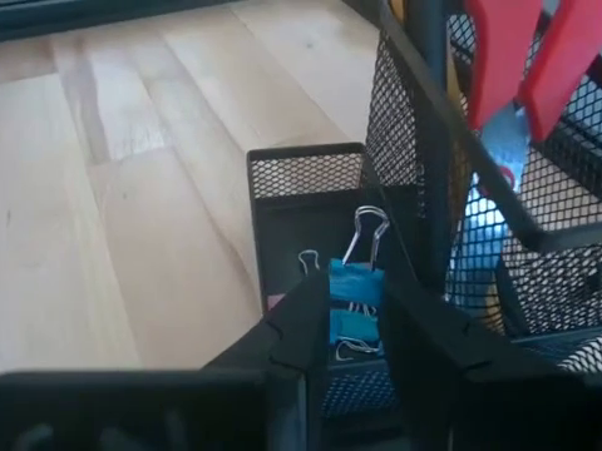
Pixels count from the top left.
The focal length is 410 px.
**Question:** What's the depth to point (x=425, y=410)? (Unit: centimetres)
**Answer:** Roughly 7.1 centimetres from the viewpoint.

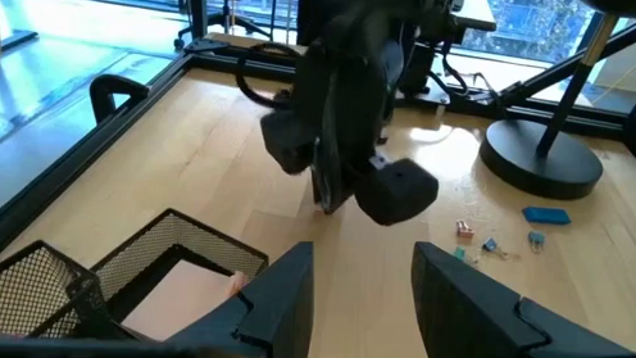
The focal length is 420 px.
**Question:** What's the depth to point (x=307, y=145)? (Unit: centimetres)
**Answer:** Roughly 33.9 centimetres from the viewpoint.

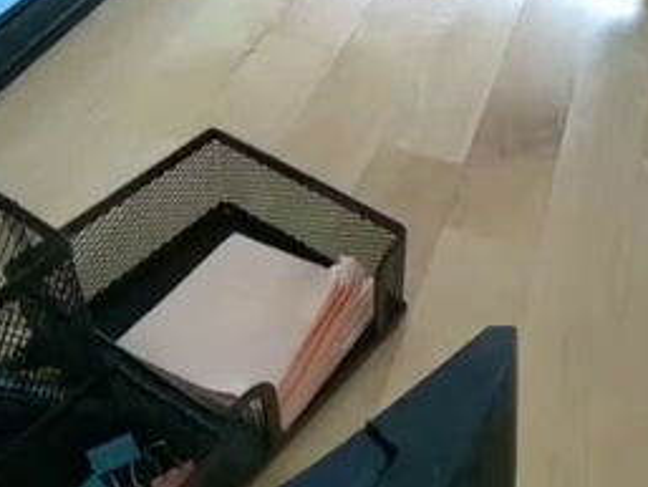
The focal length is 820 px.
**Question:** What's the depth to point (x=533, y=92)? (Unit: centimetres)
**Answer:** Roughly 46.7 centimetres from the viewpoint.

